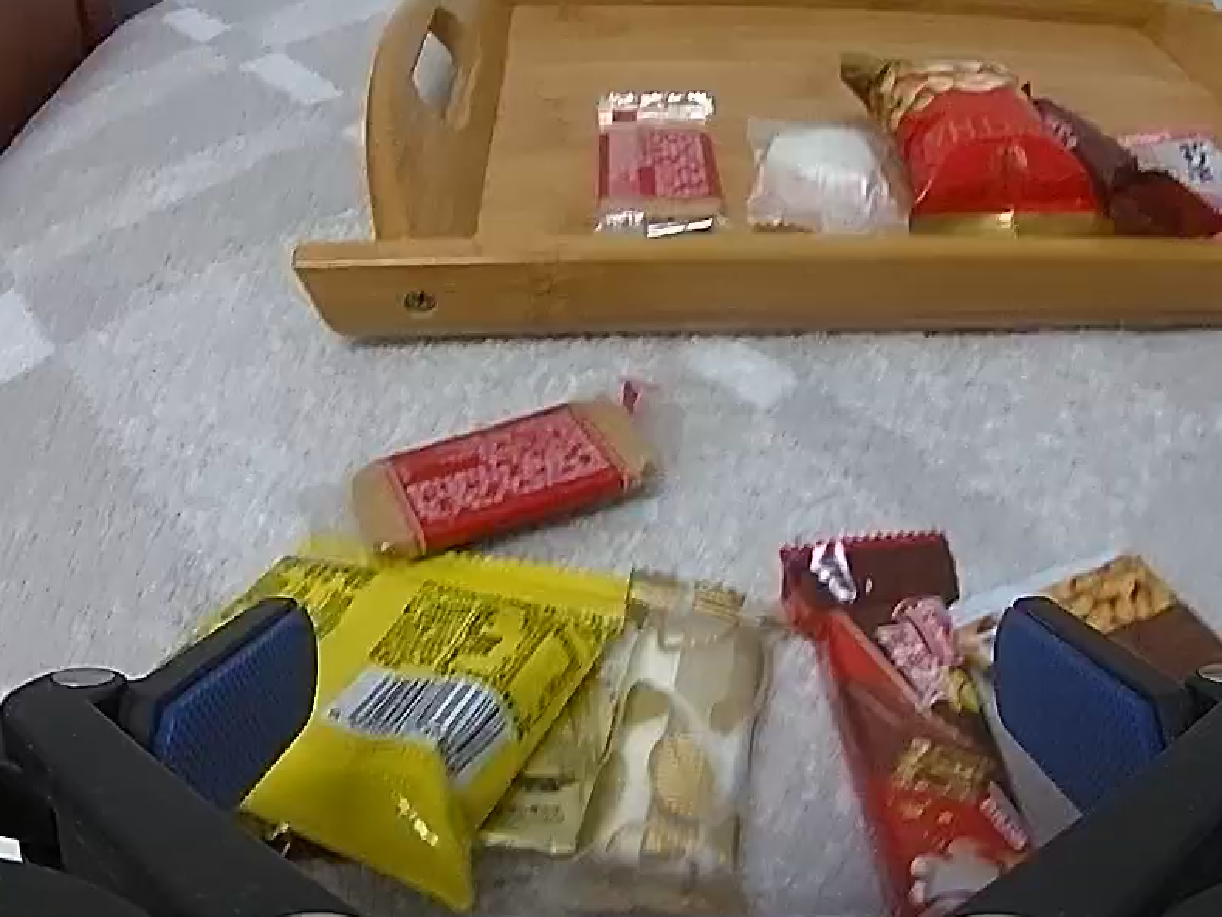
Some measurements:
To get to the red peanut bag located at (987, 152) in this view, which way must the red wafer bar located at (507, 477) slide, left or right?
right

Camera directions only: what left/right, up/down and forward/back move takes the red wafer bar located at (507, 477) to the red chocolate bar located at (917, 733)? (in m)
right by 0.079 m, down by 0.040 m, back by 0.052 m

The red peanut bag located at (987, 152) doesn't move. Which way, right or left, does the yellow packet need to travel in the image to reach it?
right

The yellow packet is fixed in place. Closer to the camera or farther from it: which way does the red peanut bag located at (987, 152) have to go to reach it?
closer

Which direction on screen, down or up, brings the yellow packet to the red wafer bar located at (507, 477)?
up

Which is it in the photo: is the yellow packet up or down from the red peanut bag located at (987, 152)?
down

